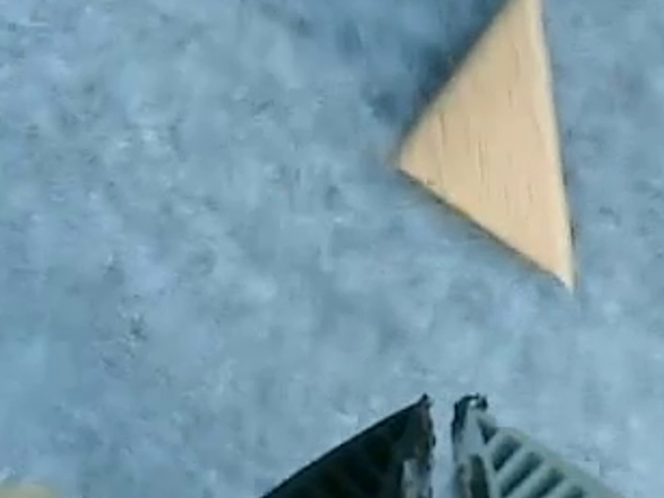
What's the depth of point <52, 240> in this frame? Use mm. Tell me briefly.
Seen from the camera, point <52, 240> lies at a depth of 177 mm.
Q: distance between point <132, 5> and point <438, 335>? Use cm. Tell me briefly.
The Euclidean distance from point <132, 5> to point <438, 335> measures 7.3 cm.
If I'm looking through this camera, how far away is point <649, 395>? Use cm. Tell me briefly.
Looking through the camera, point <649, 395> is about 16.7 cm away.
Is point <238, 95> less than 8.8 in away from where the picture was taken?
Yes
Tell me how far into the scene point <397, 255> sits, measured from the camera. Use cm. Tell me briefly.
From the viewpoint of this photo, point <397, 255> is 16.6 cm away.
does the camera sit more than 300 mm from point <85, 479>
No
